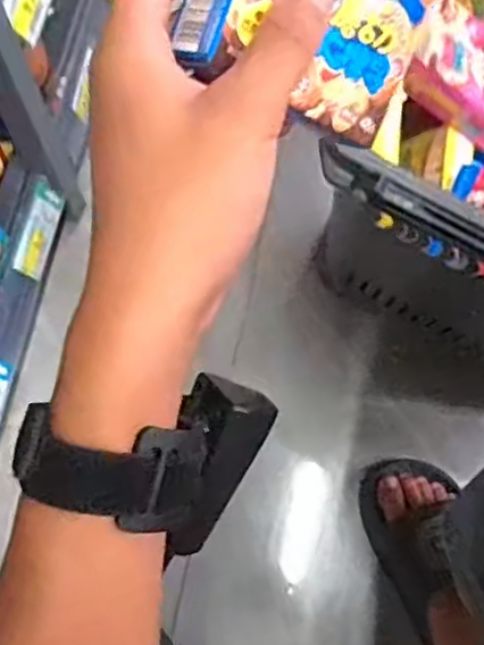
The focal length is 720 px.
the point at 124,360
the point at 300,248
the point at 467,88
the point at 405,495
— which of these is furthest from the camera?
the point at 300,248

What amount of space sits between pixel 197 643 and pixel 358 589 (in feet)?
0.60

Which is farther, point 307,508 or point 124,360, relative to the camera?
point 307,508

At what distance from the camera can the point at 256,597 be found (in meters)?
0.77

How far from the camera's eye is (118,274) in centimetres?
22.2

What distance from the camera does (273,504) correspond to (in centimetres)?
79.5

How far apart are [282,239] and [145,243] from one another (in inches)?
25.62

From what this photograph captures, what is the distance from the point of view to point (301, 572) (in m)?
0.78

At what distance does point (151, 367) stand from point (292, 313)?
58.1cm

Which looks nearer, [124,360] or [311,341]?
[124,360]

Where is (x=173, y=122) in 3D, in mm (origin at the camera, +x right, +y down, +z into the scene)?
(-22, -63, 233)

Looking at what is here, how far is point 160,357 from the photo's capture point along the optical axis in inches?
9.00

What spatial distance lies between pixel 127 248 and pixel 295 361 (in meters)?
0.59

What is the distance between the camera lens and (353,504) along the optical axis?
78.6 cm

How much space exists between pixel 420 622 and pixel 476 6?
0.59 metres

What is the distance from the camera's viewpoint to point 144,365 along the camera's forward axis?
22.6 centimetres

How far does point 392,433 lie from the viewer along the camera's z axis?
821mm

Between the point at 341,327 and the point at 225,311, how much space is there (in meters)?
0.14

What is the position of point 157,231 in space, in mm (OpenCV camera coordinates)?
(-26, -27, 223)

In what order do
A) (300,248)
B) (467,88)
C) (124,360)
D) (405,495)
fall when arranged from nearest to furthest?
1. (124,360)
2. (467,88)
3. (405,495)
4. (300,248)

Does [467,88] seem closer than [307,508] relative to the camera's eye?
Yes

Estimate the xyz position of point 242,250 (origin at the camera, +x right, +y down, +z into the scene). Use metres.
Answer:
(0.000, -0.023, 0.240)

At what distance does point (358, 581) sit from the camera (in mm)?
765
